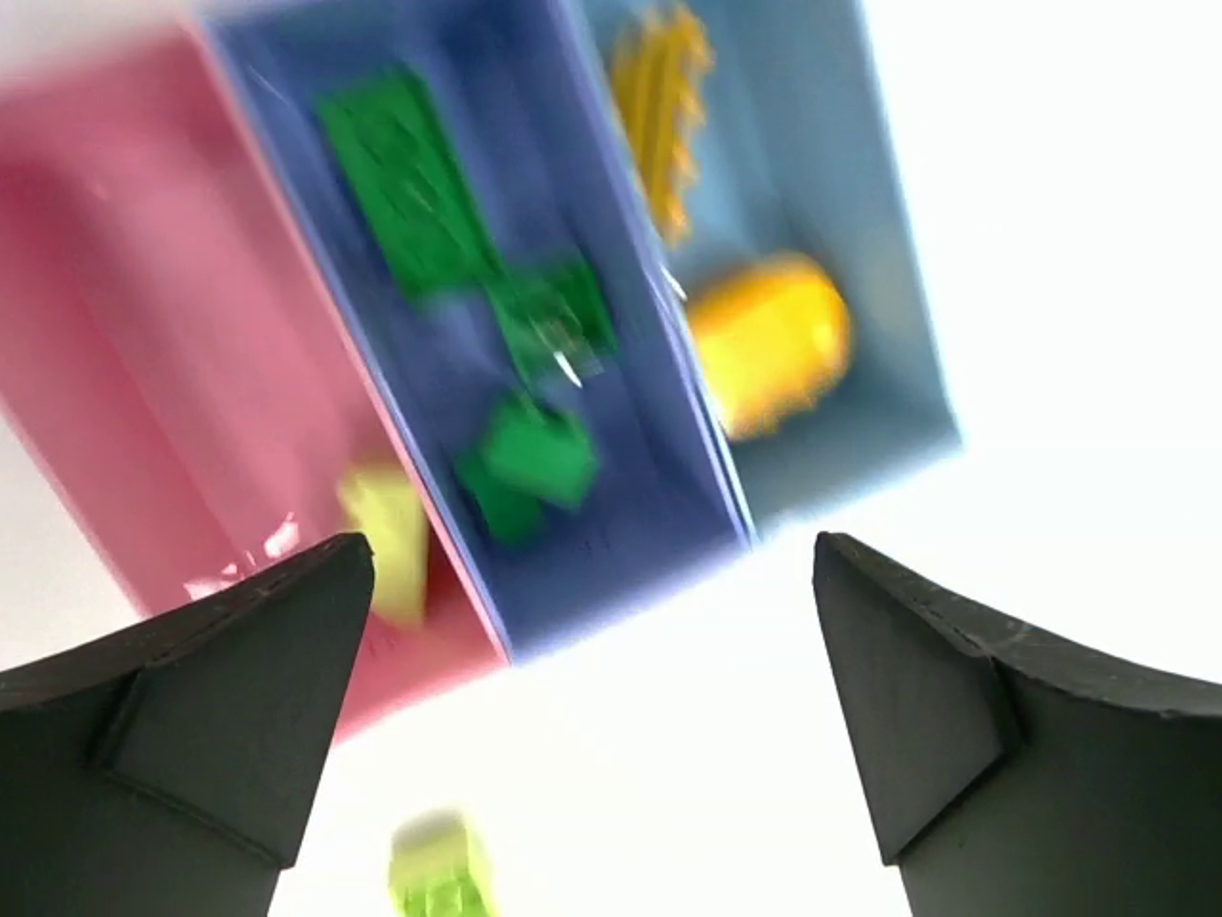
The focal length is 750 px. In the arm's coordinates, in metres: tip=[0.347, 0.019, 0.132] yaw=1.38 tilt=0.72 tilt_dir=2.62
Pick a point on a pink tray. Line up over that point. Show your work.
Pink tray: pixel (184, 386)
Going straight down, the gripper lands at: (521, 465)
Gap right in the image ≈ -0.098 m
Gap up in the image ≈ 0.025 m
Image right, in the arm's axes = (cos(yaw), sin(yaw)) = (cos(1.38), sin(1.38)) = (0.190, 0.982)
Image up, in the arm's axes = (-sin(yaw), cos(yaw)) = (-0.982, 0.190)
Move = gap right × image right + gap up × image up = -0.098 × (0.190, 0.982) + 0.025 × (-0.982, 0.190) = (-0.043, -0.091) m
New position = tip + move = (0.347, 0.019) + (-0.043, -0.091) = (0.304, -0.072) m
Length of the move = √((-0.043)² + (-0.091)²) = 0.101 m
Lined up before moving (within 0.02 m)? 0.101 ≥ 0.02, so no
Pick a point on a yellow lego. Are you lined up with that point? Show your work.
Yellow lego: pixel (774, 325)
Going straight down, the gripper lands at: (521, 465)
Gap right in the image ≈ 0.082 m
Gap up in the image ≈ 0.041 m
Image right, in the arm's axes = (cos(yaw), sin(yaw)) = (cos(1.38), sin(1.38)) = (0.190, 0.982)
Image up, in the arm's axes = (-sin(yaw), cos(yaw)) = (-0.982, 0.190)
Move = gap right × image right + gap up × image up = 0.082 × (0.190, 0.982) + 0.041 × (-0.982, 0.190) = (-0.025, 0.088) m
New position = tip + move = (0.347, 0.019) + (-0.025, 0.088) = (0.322, 0.107) m
Length of the move = √((-0.025)² + 0.088²) = 0.091 m
Lined up (within 0.02 m)? 0.091 ≥ 0.02, so no
